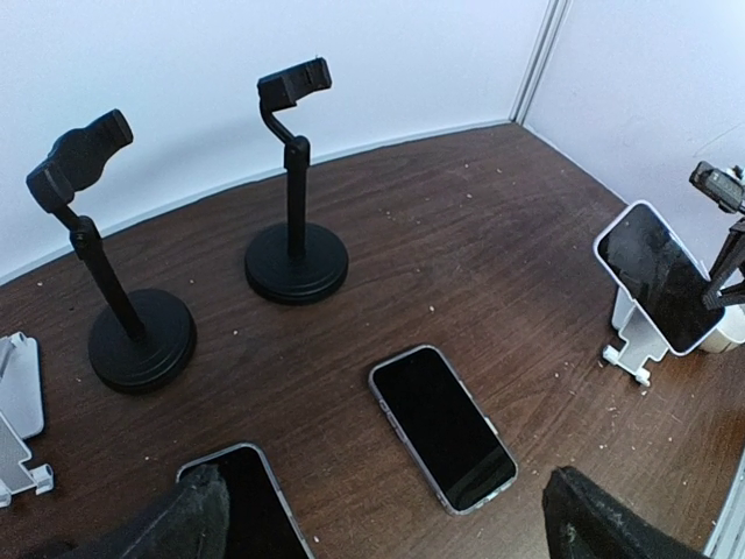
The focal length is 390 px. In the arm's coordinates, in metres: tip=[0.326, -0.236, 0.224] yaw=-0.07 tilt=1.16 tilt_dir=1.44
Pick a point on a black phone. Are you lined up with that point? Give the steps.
Black phone: at (262, 530)
Going straight down, the gripper lands at: (346, 548)
Error right in the image ≈ -0.063 m
Error up in the image ≈ 0.007 m
Image right, in the arm's axes = (cos(yaw), sin(yaw)) = (cos(-0.07), sin(-0.07)) = (0.998, -0.070)
Image up, in the arm's axes = (-sin(yaw), cos(yaw)) = (0.070, 0.998)
Move = error right × image right + error up × image up = -0.063 × (0.998, -0.070) + 0.007 × (0.070, 0.998) = (-0.062, 0.011) m
New position = tip + move = (0.326, -0.236) + (-0.062, 0.011) = (0.264, -0.225) m
Length of the move = √((-0.062)² + 0.011²) = 0.063 m
Lined up (within 0.02 m)? 0.063 ≥ 0.02, so no
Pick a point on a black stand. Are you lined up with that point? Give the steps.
Black stand: at (296, 259)
Going straight down, the gripper lands at: (346, 548)
Error right in the image ≈ -0.071 m
Error up in the image ≈ 0.269 m
Image right, in the arm's axes = (cos(yaw), sin(yaw)) = (cos(-0.07), sin(-0.07)) = (0.998, -0.070)
Image up, in the arm's axes = (-sin(yaw), cos(yaw)) = (0.070, 0.998)
Move = error right × image right + error up × image up = -0.071 × (0.998, -0.070) + 0.269 × (0.070, 0.998) = (-0.052, 0.273) m
New position = tip + move = (0.326, -0.236) + (-0.052, 0.273) = (0.274, 0.037) m
Length of the move = √((-0.052)² + 0.273²) = 0.278 m
Lined up (within 0.02 m)? 0.278 ≥ 0.02, so no
